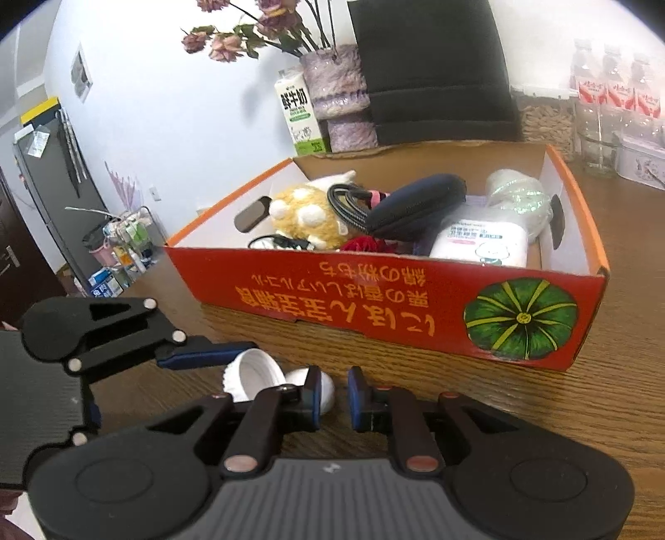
Width of the navy pouch please. Answer in cm. Answer in JSON. Answer: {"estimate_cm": 3.3}
What's the z-distance of the navy pouch from the camera (cm)? Answer in JSON. Answer: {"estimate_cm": 18.0}
Which object lies further away from the lens, the dark green pumpkin or the yellow plush toy? Answer in JSON. Answer: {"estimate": "yellow plush toy"}
